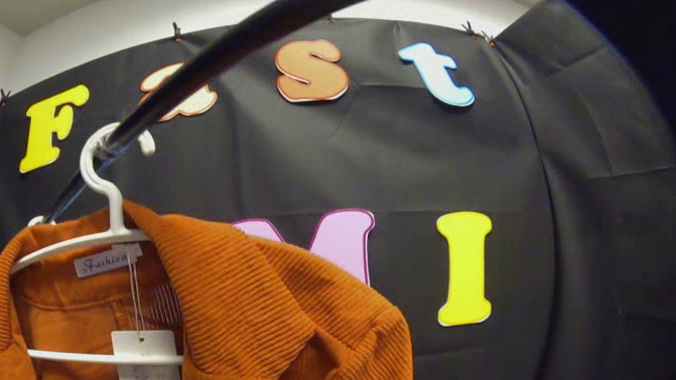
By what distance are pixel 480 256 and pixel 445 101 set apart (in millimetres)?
477

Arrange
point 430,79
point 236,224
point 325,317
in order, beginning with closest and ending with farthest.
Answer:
point 325,317 < point 236,224 < point 430,79

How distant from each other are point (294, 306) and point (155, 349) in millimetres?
103

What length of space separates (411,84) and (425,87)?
44mm

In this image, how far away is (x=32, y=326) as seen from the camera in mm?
137

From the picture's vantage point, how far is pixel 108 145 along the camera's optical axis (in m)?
0.181

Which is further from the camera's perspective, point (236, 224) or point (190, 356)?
point (236, 224)

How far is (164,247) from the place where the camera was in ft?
0.552

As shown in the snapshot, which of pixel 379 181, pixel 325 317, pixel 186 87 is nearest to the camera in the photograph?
pixel 186 87

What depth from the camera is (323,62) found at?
870mm

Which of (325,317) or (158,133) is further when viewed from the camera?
(158,133)

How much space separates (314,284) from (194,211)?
57.2 centimetres

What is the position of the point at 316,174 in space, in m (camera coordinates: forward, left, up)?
(0.746, 0.047, 0.039)

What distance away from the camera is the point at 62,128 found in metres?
0.700

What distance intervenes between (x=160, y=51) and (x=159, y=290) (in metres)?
0.985

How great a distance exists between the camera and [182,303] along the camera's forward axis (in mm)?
153

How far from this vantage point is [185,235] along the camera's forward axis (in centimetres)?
17.7

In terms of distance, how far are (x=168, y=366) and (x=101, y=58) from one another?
3.769ft

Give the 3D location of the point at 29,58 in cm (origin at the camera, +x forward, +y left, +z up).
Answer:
(111.4, 160.9, 110.5)

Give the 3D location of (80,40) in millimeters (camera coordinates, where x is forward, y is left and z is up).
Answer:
(1171, 1209, 1074)

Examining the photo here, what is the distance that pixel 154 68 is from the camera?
81.5 centimetres

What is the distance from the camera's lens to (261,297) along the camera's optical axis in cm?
17.8

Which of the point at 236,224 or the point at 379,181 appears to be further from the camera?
the point at 379,181
